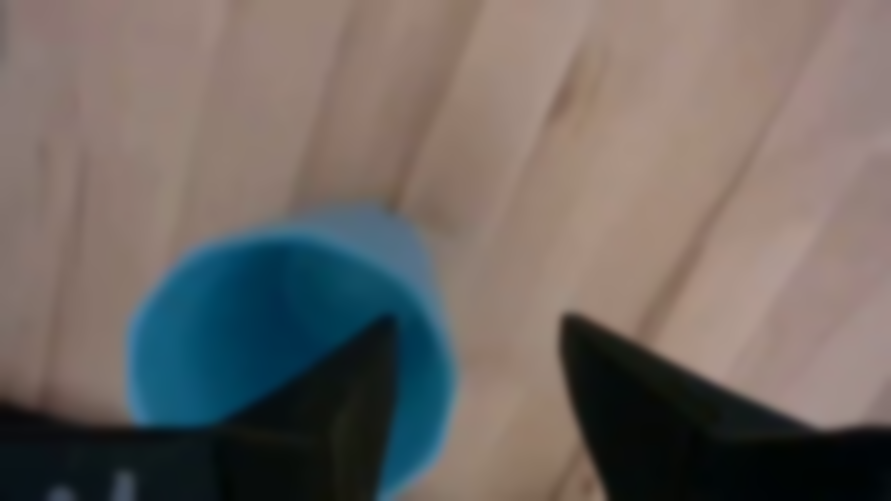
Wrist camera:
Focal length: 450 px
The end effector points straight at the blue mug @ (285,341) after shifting 3.2 inches to the left and 2.0 inches down.
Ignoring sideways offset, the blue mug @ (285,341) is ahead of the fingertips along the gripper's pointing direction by 3.1 inches.
